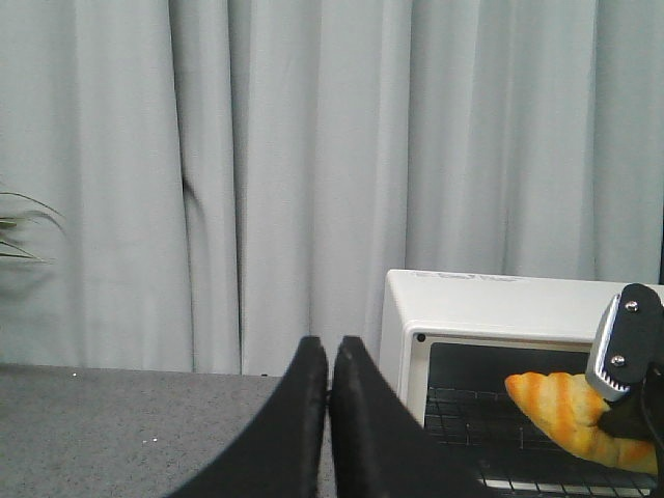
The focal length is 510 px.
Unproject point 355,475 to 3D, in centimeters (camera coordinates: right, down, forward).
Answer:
(0.3, 3.3, 6.8)

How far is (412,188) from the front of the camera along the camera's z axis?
2.480 ft

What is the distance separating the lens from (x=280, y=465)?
65mm

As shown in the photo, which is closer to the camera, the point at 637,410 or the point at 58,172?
the point at 637,410

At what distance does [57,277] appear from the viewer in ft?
2.523

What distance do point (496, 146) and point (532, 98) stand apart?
80 mm

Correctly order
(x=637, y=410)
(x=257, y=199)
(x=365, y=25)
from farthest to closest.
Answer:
(x=257, y=199) > (x=365, y=25) > (x=637, y=410)

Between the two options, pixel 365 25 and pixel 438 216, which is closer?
pixel 365 25

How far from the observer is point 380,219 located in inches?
28.79

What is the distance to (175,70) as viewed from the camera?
0.724m

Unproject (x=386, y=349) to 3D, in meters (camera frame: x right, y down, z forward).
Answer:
(0.063, 0.141, 0.599)

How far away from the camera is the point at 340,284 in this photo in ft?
2.532

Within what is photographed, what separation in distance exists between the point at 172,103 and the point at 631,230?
2.281ft

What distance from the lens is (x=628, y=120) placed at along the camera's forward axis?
744 millimetres

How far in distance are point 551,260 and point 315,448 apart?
29.04 inches

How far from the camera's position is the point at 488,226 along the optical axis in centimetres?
76.4

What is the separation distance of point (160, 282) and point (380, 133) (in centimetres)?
39.2

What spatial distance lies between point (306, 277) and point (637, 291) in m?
0.503

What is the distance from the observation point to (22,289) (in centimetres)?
77.1

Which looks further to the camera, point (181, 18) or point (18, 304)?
point (18, 304)

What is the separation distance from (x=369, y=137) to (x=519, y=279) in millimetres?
277

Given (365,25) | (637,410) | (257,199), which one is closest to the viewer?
(637,410)

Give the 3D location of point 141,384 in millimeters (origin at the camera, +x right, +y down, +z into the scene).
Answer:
(-277, 226, 746)
